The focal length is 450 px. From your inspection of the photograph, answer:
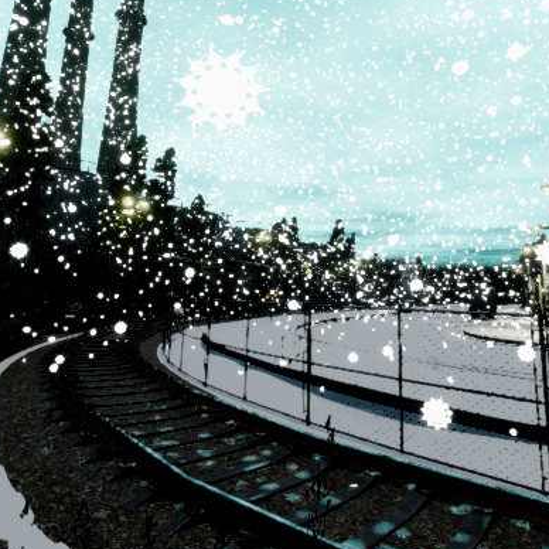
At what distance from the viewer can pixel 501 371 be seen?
14366mm

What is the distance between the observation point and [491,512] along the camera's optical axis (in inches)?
189

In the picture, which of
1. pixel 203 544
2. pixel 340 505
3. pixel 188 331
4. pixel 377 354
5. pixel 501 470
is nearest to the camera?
pixel 203 544

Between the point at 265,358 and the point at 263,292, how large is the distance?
2912cm

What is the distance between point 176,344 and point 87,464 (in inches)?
689

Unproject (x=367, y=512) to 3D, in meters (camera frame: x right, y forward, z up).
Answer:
(0.95, 5.04, -2.37)

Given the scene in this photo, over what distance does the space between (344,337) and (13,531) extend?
2405cm

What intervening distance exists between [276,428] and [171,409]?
102 inches

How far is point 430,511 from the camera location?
5.07 metres

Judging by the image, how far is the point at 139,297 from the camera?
116 ft

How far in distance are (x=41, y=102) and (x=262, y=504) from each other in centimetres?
3989

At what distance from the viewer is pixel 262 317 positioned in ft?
144

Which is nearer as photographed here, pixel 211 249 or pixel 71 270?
pixel 71 270

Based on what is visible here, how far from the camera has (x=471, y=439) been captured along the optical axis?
26.9 ft

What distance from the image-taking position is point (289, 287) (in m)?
50.5

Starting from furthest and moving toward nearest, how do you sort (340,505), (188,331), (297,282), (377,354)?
1. (297,282)
2. (188,331)
3. (377,354)
4. (340,505)

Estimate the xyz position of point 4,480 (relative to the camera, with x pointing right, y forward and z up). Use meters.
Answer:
(-3.21, 5.89, -2.38)

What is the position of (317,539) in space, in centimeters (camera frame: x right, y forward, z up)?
(34, 393, -204)

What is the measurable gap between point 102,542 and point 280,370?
9874 mm

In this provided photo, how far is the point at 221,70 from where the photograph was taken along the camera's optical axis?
2.99ft

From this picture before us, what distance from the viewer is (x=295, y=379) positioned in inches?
580

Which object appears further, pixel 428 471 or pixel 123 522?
pixel 428 471

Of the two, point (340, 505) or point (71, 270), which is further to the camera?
point (71, 270)
